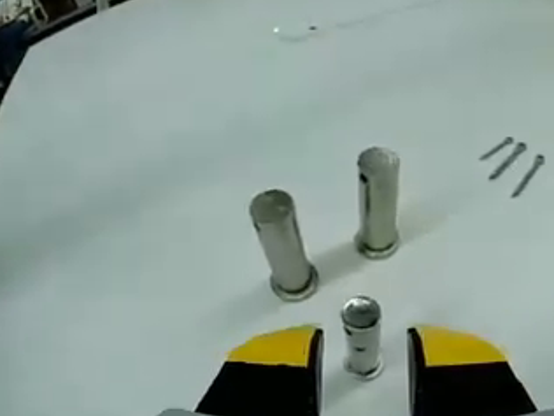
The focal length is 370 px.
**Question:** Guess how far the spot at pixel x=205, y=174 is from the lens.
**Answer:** I'd estimate 28.1 centimeters.

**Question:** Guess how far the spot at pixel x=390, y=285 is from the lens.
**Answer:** I'd estimate 19.3 centimeters.

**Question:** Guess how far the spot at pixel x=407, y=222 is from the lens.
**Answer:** I'd estimate 21.8 centimeters.

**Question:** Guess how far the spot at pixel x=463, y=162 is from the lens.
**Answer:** I'd estimate 24.1 centimeters.

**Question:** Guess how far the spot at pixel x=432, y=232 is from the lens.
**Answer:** I'd estimate 20.9 centimeters.

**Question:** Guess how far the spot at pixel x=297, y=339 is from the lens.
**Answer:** I'd estimate 10.0 centimeters.

